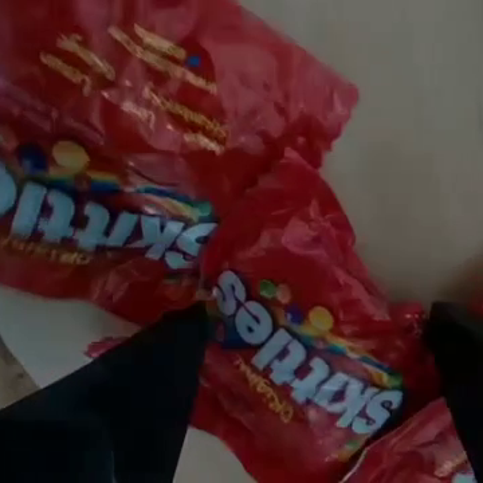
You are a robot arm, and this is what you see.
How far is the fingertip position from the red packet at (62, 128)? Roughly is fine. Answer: roughly 3in
